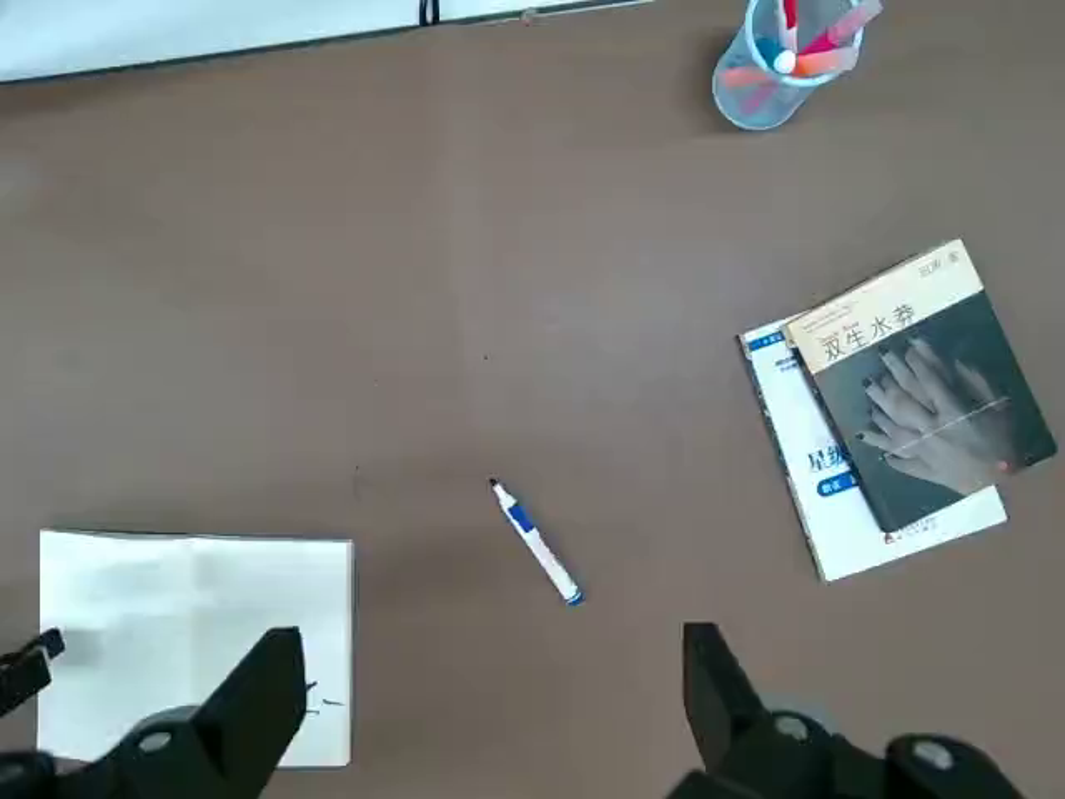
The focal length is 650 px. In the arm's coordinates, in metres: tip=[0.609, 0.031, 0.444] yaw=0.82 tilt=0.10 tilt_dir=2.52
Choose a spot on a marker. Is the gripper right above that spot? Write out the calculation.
Marker: at (536, 543)
Going straight down, the gripper lands at: (534, 455)
Gap right in the image ≈ 0.002 m
Gap up in the image ≈ -0.079 m
Image right, in the arm's axes = (cos(yaw), sin(yaw)) = (cos(0.82), sin(0.82)) = (0.682, 0.731)
Image up, in the arm's axes = (-sin(yaw), cos(yaw)) = (-0.731, 0.682)
Move = gap right × image right + gap up × image up = 0.002 × (0.682, 0.731) + (-0.079) × (-0.731, 0.682) = (0.059, -0.052) m
Goal = tip + move = (0.609, 0.031) + (0.059, -0.052) = (0.668, -0.021) m
Distance to move = √(0.059² + (-0.052)²) = 0.079 m
Lined up (within 0.02 m)? 0.079 ≥ 0.02, so no
